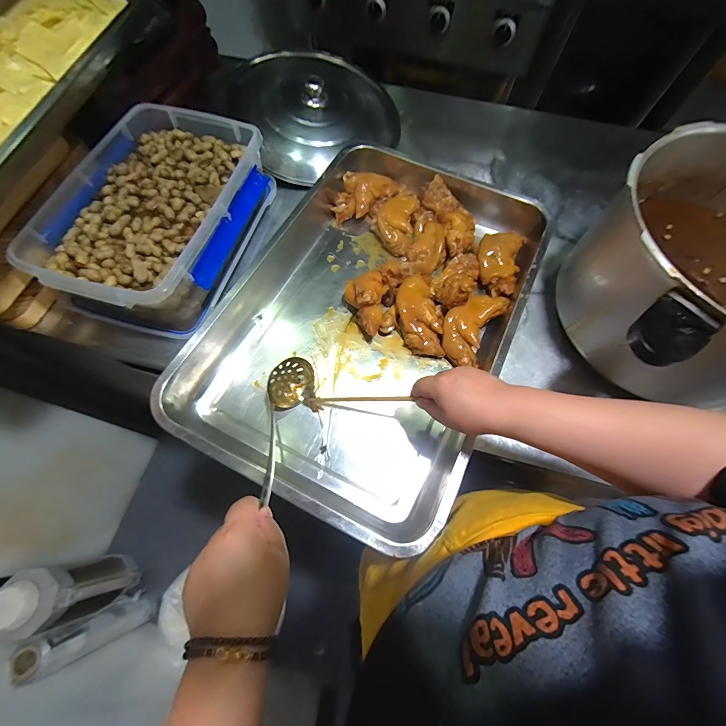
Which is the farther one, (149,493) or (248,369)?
(149,493)

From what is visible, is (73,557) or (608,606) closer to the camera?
(608,606)

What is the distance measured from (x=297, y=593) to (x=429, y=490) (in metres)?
0.902

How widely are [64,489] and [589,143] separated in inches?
59.46

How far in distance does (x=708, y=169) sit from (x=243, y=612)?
2.563 ft

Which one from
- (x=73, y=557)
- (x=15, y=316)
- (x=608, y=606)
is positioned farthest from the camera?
(x=73, y=557)

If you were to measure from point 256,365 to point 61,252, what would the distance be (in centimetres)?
31.7

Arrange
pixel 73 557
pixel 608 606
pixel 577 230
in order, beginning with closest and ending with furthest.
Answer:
1. pixel 608 606
2. pixel 577 230
3. pixel 73 557

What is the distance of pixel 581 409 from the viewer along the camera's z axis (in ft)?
1.014

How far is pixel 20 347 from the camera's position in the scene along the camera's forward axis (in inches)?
31.76

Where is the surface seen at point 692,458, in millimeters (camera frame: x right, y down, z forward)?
(246, 71, 256)

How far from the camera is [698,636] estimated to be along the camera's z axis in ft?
0.510

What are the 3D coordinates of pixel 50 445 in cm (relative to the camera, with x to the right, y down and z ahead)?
(-76.7, 20.1, 84.0)

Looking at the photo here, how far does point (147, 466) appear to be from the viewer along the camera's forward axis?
1.120 meters

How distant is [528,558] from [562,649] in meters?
0.057

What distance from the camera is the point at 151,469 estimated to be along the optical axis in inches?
44.66

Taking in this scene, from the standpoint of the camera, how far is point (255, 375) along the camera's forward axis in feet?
1.698

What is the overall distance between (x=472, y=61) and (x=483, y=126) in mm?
766

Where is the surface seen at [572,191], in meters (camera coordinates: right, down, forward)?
(0.418, -0.341, 0.684)

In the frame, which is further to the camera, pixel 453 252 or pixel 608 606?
pixel 453 252

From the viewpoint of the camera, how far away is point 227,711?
0.207m

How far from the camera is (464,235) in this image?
0.574 metres

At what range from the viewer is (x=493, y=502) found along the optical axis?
0.371 metres
